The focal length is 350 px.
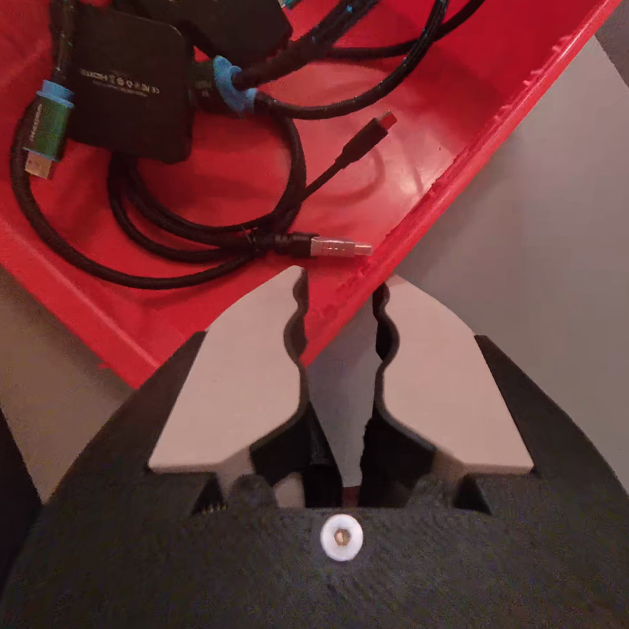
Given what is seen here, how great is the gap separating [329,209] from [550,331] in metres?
0.157

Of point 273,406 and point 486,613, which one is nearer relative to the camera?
point 486,613

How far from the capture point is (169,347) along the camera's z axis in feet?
0.627

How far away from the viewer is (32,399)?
0.215 m

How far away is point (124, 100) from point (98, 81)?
0.012 m

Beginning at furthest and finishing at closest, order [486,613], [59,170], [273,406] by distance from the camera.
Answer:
[59,170] > [273,406] > [486,613]

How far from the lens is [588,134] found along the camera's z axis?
0.721 ft

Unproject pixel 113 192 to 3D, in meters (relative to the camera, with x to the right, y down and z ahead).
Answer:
(-0.116, -0.072, 0.212)

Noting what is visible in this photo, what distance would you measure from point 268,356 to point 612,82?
0.313 metres

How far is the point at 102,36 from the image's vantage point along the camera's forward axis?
161 millimetres

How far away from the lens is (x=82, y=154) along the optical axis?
0.728ft

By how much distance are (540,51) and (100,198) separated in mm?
272

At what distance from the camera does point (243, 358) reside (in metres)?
0.088

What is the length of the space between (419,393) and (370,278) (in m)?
0.051

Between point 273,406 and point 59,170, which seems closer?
point 273,406

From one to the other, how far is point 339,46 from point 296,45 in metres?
0.150

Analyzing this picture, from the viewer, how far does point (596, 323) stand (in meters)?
0.207

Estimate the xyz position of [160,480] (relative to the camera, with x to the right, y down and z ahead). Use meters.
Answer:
(-0.026, 0.028, 0.065)

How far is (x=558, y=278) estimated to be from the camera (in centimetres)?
21.1

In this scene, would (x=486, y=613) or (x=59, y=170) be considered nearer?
(x=486, y=613)

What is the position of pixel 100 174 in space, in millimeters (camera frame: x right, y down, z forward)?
(-129, -86, 221)

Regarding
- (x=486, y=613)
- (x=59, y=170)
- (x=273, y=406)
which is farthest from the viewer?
(x=59, y=170)

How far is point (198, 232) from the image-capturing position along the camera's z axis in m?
0.204
